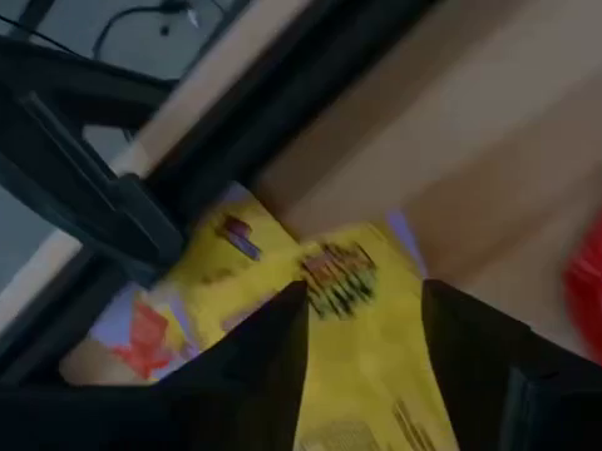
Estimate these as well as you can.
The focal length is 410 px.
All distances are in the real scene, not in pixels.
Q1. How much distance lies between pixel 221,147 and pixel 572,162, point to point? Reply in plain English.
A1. A straight line from pixel 221,147 to pixel 572,162 would be 0.098 m long.

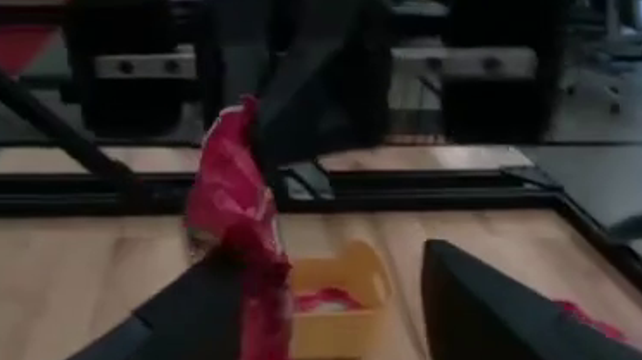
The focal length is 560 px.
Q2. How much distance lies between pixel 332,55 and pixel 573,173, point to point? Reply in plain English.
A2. A straight line from pixel 332,55 to pixel 573,173 would be 2.839 m long.

